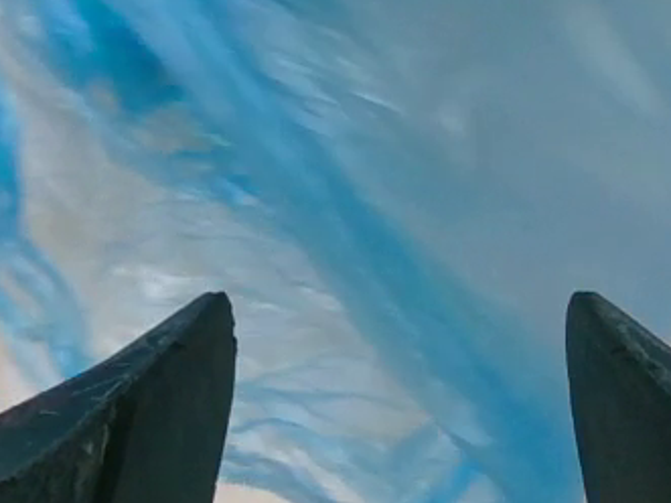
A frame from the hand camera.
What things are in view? Thin blue translucent plastic, two dark gripper fingers
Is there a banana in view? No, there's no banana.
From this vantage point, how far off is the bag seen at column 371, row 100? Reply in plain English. From the lens, the bag seen at column 371, row 100 is about 30.1 cm away.
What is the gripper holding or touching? Nothing is clearly held between the fingers, though they may be touching the thin blue plastic.
